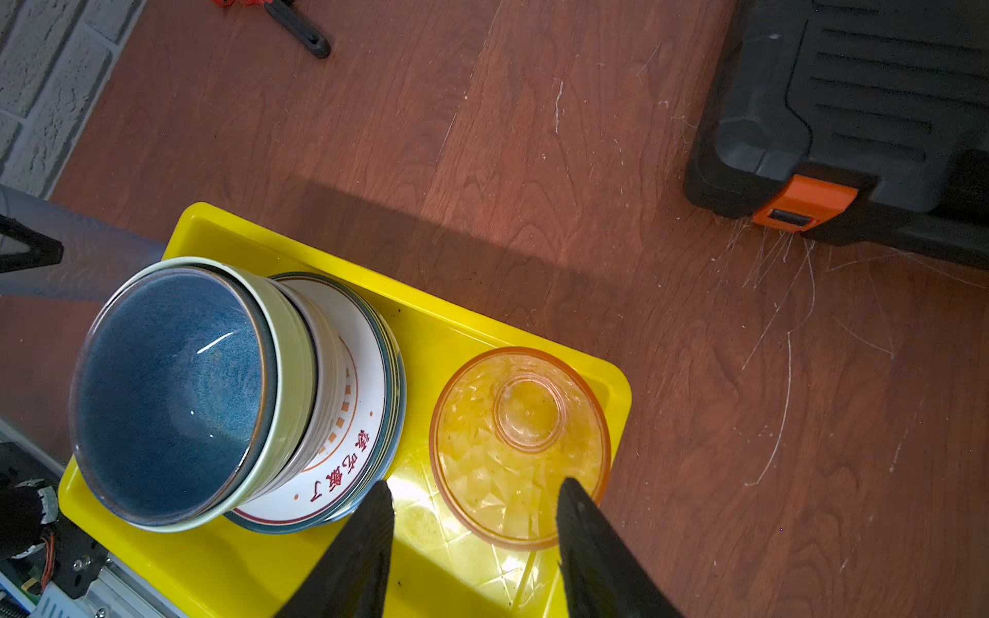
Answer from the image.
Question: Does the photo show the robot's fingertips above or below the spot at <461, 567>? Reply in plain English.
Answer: The robot's fingertips appear above the spot at <461, 567> in the photo.

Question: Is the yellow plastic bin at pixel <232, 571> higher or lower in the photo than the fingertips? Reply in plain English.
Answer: The yellow plastic bin at pixel <232, 571> is lower in the photo.

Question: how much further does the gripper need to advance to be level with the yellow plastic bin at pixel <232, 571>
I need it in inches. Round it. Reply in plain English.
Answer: In the gripper's forward direction, the gap from the tips to the yellow plastic bin at pixel <232, 571> measures 3 inches.

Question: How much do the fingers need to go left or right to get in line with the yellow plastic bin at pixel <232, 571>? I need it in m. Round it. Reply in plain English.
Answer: The horizontal offset in the image from the tool tip to the yellow plastic bin at pixel <232, 571> is 0.18 meters left.

